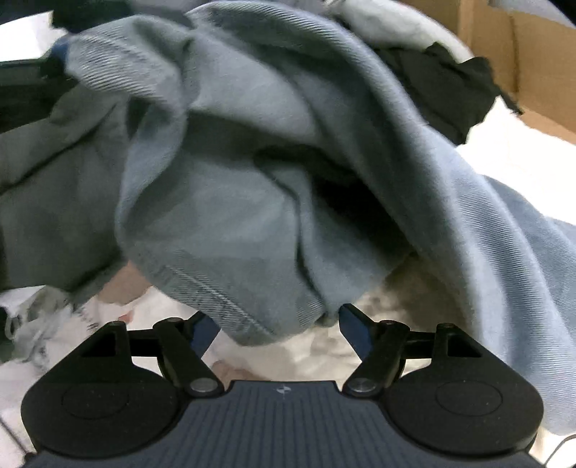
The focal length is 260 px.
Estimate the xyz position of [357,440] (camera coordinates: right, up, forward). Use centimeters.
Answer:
(1.5, -3.6, 4.1)

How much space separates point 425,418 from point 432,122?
33.2cm

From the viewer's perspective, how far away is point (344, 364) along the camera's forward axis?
167mm

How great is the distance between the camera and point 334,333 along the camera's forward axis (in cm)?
18.0

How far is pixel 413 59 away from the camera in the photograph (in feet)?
0.94

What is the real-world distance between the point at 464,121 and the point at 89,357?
401 mm

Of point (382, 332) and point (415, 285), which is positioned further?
point (415, 285)

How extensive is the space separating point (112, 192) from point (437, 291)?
35.5cm

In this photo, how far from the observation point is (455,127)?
0.26 m

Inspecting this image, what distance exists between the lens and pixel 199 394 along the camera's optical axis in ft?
0.18

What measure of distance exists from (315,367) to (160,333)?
0.12 m

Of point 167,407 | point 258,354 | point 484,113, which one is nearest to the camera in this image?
point 167,407

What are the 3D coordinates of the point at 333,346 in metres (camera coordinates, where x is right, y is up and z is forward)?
(0.036, -0.065, 0.176)

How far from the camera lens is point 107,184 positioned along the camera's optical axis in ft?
0.90

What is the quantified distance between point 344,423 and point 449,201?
9.2 centimetres

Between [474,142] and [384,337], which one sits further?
[474,142]

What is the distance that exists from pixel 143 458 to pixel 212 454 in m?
0.01

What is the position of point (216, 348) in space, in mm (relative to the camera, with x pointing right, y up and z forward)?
(-50, -74, 194)

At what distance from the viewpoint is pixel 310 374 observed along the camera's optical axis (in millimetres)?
169

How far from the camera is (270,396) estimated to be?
5.5 cm

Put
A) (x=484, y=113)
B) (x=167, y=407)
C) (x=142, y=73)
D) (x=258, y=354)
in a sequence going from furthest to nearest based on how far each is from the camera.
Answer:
1. (x=484, y=113)
2. (x=258, y=354)
3. (x=142, y=73)
4. (x=167, y=407)

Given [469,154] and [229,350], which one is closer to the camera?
[229,350]

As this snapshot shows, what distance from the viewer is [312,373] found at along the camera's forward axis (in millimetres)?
169
